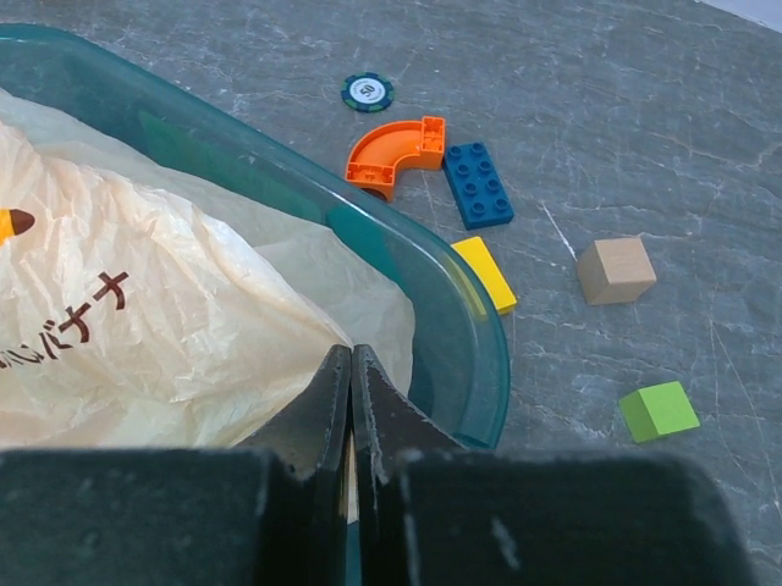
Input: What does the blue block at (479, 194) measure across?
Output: Approximately 1.2 in.
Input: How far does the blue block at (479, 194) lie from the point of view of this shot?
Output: It's 13.8 in away.
